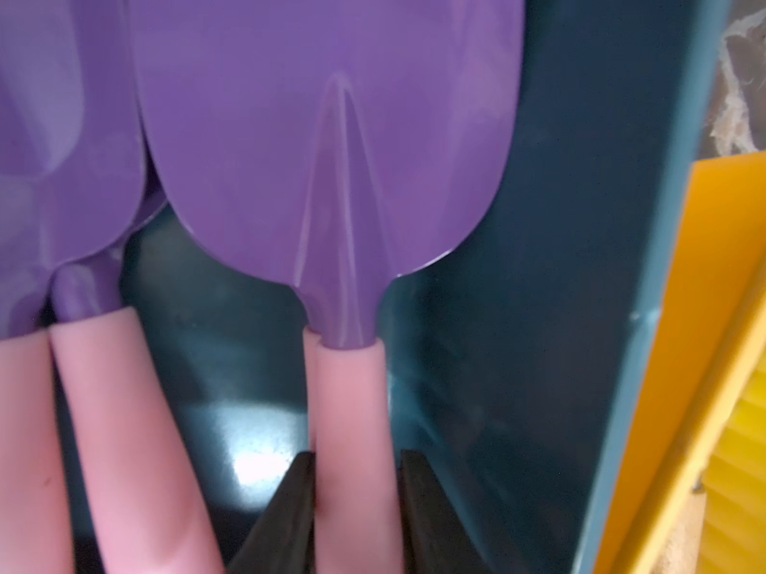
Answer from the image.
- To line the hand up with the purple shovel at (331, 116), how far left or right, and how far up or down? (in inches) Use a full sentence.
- To line the gripper up with the purple shovel at (331, 116), it should move 0.2 inches to the left and 3.4 inches up.
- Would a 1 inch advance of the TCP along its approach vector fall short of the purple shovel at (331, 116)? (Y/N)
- N
